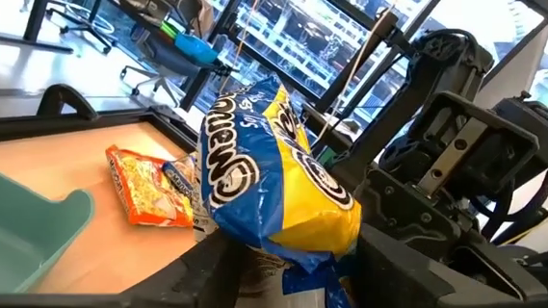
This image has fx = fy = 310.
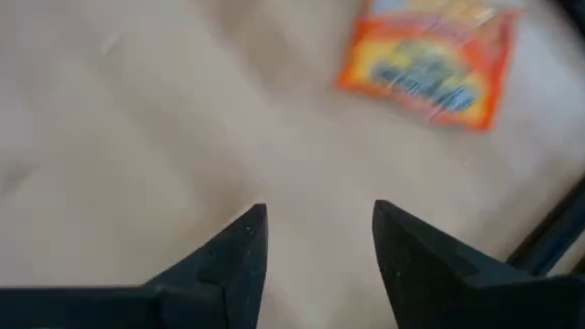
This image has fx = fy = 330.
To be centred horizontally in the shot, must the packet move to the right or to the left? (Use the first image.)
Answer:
right
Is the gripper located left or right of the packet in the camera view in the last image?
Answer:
left
